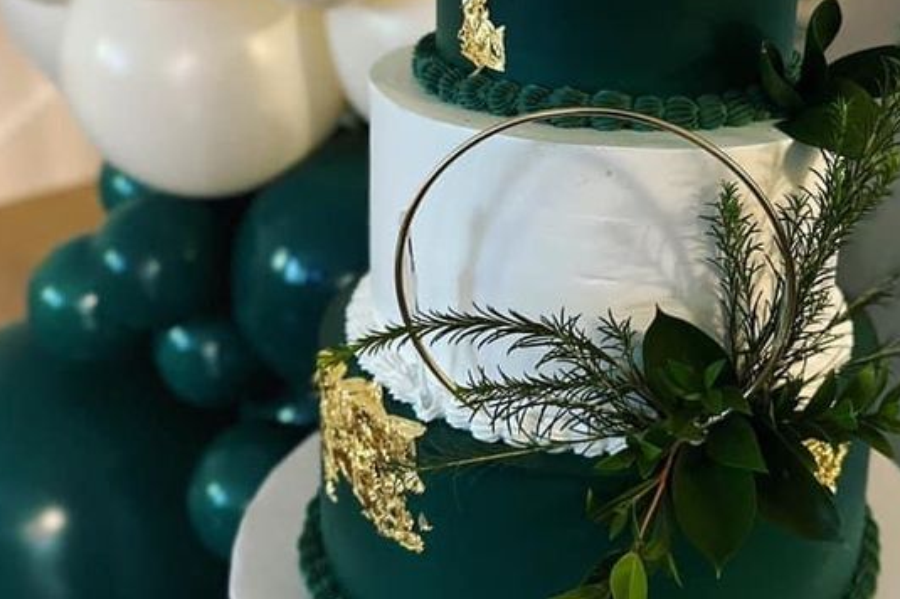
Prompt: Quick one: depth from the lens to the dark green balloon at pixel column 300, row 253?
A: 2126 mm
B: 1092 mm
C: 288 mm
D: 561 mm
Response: B

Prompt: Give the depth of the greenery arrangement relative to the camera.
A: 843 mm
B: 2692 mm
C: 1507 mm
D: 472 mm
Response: A

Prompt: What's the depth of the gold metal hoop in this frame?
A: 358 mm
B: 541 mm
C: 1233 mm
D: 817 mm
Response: D

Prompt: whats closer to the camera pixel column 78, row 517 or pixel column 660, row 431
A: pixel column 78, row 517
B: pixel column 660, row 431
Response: B

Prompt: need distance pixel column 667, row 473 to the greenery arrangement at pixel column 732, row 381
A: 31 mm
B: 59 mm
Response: B

